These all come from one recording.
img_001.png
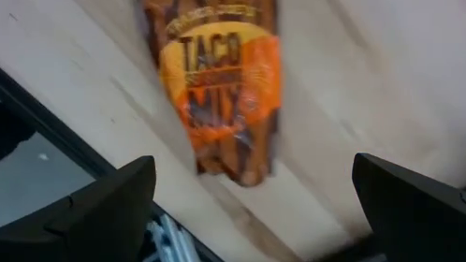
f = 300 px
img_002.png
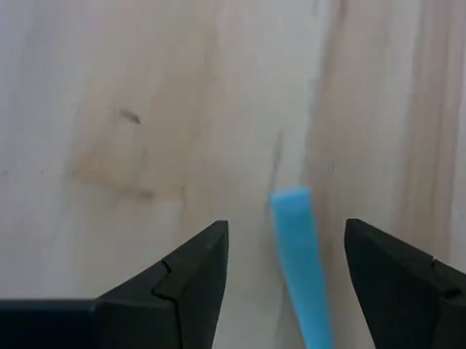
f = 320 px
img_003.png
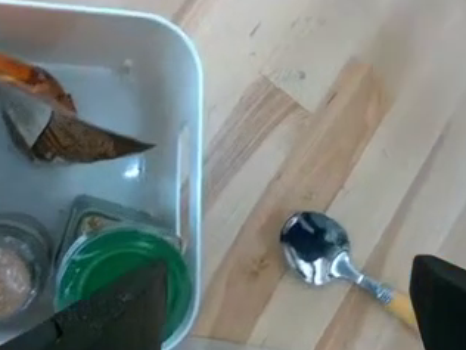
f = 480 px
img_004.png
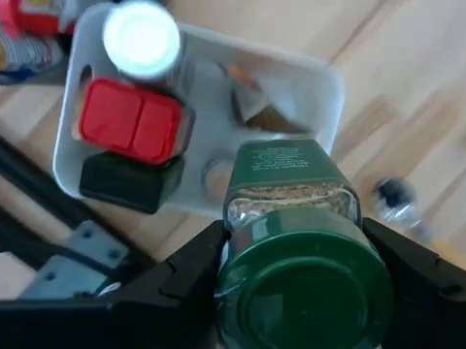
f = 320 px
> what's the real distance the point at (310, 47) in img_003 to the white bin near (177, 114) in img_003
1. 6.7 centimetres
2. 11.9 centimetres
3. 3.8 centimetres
2. 11.9 centimetres
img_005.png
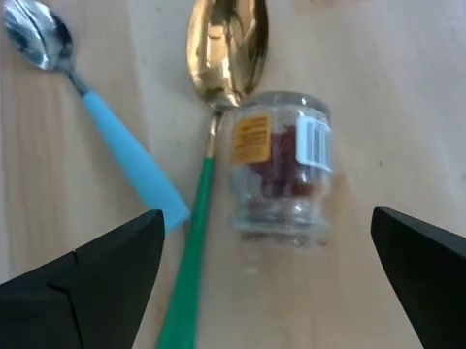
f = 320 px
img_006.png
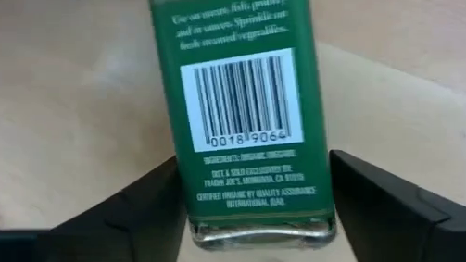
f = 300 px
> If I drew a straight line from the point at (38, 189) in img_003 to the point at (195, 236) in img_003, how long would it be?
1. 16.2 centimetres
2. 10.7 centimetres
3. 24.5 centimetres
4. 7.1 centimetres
2. 10.7 centimetres
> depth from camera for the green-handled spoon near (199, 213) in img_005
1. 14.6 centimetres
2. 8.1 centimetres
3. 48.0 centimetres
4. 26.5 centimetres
1. 14.6 centimetres
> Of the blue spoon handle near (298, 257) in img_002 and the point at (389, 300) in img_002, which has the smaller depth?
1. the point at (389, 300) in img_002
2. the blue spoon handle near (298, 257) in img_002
1. the point at (389, 300) in img_002
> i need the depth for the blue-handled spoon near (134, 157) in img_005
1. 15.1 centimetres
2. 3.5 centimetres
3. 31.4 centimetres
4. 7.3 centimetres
1. 15.1 centimetres
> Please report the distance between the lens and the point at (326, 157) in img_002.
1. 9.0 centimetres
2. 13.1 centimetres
2. 13.1 centimetres
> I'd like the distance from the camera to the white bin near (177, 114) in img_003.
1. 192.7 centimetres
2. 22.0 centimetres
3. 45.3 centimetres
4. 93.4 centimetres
2. 22.0 centimetres
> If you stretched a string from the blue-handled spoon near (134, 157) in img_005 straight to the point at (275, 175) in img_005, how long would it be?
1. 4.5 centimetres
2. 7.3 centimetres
2. 7.3 centimetres
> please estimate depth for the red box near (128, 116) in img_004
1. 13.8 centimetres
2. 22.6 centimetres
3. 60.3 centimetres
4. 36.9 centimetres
2. 22.6 centimetres
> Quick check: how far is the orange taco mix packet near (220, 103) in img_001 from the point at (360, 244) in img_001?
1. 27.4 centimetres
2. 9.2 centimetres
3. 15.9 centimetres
3. 15.9 centimetres
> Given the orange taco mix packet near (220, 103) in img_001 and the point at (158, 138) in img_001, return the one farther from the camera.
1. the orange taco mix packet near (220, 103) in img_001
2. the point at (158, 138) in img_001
2. the point at (158, 138) in img_001
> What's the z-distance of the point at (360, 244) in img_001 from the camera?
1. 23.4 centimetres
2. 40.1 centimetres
1. 23.4 centimetres
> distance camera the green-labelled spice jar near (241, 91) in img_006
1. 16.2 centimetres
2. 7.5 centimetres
2. 7.5 centimetres
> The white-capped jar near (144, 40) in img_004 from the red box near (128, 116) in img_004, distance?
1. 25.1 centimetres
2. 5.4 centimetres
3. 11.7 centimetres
2. 5.4 centimetres
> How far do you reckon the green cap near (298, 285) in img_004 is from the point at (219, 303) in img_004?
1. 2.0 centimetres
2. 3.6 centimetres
1. 2.0 centimetres
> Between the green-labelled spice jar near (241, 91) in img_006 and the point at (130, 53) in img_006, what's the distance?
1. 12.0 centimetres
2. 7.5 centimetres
2. 7.5 centimetres
